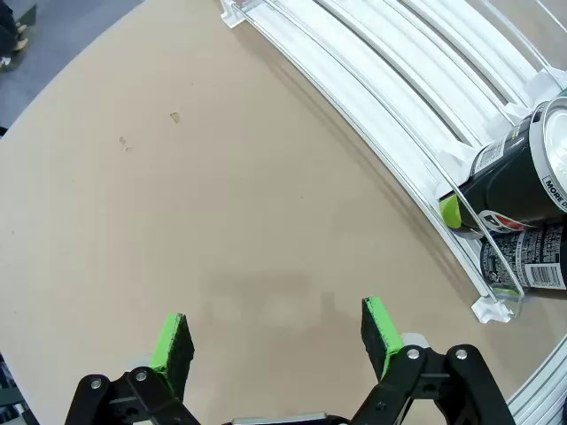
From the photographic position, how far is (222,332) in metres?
0.25

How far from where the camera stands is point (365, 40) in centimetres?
26.7

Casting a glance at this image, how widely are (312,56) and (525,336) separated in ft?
1.07

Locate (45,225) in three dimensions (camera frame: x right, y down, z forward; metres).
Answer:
(-0.254, 0.010, 0.280)

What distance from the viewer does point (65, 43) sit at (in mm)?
1060

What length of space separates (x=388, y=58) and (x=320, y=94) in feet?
0.24

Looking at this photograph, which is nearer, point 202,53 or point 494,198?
point 494,198

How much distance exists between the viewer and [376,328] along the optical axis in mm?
118

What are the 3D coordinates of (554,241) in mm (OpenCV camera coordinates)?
(146, 13, 127)

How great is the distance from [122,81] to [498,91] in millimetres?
382

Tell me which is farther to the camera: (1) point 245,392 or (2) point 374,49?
(2) point 374,49

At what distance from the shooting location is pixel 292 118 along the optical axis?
26.6 cm

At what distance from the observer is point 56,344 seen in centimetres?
26.1

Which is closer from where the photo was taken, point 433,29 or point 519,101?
point 519,101

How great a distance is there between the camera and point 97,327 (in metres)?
0.26

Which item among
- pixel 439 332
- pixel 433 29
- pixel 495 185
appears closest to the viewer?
pixel 495 185

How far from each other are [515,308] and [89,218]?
0.41m

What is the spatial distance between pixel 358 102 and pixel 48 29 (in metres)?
1.73

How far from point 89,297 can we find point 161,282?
0.277 feet

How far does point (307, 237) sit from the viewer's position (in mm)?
251

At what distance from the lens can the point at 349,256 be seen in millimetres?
246

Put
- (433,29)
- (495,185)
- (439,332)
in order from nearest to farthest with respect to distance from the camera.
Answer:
(495,185) < (439,332) < (433,29)

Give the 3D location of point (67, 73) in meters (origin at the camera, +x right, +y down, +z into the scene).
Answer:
(-0.265, -0.176, 0.307)
